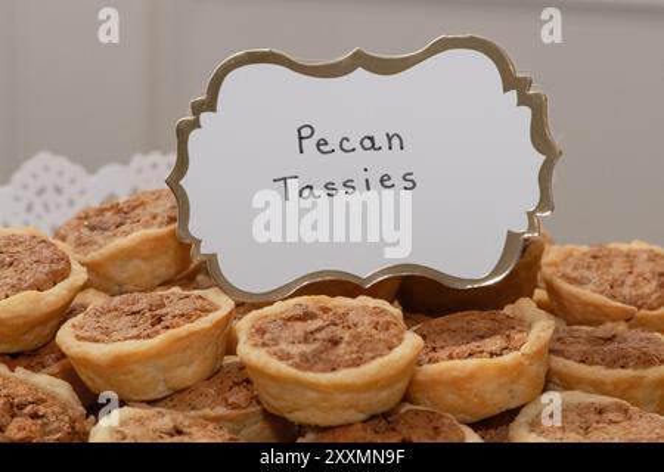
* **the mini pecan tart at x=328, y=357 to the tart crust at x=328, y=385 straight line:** 1.1cm
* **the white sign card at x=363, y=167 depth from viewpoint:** 42.1cm
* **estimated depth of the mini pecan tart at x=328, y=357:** 39.3cm
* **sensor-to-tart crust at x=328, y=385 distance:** 38.4cm
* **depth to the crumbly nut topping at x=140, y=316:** 42.0cm
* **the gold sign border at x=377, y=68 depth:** 41.8cm
